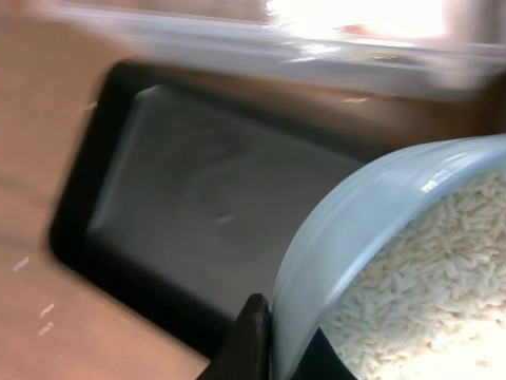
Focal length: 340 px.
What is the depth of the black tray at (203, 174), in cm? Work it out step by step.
Actual size ≈ 20.1 cm
Opposite edges: (165, 328), (248, 104)
Size in the image = √((248 - 165)² + (328 - 104)²) = 239 px
Depth = focal length · actual size / size in the image = 340 · 20.1 / 239 = 28.6 cm
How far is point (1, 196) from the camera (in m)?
0.372
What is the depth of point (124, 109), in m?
0.318
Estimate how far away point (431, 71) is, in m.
0.206
